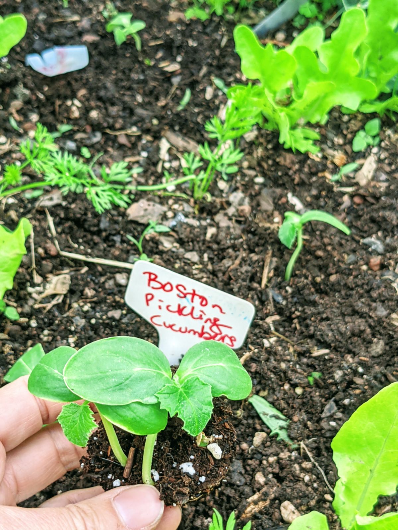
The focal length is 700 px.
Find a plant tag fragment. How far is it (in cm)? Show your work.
Pixel: (186, 309)
Opposite edges: (128, 286), (245, 334)
Size in pixels = sqrt((245 - 128)**2 + (334 - 286)**2) = 126 px
True size ~ 5.8 cm
Depth = focal length * true size / size in pixels = 700 * 5.8 / 126 = 32.2 cm
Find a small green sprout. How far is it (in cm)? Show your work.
Pixel: (137, 389)
Opposite edges: (31, 391), (250, 386)
Size in pixels = sqrt((250 - 31)**2 + (391 - 386)**2) = 219 px
True size ~ 8.0 cm
Depth = focal length * true size / size in pixels = 700 * 8.0 / 219 = 25.6 cm
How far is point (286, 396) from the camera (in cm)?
32.9
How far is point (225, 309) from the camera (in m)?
0.32
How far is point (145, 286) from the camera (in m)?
0.32
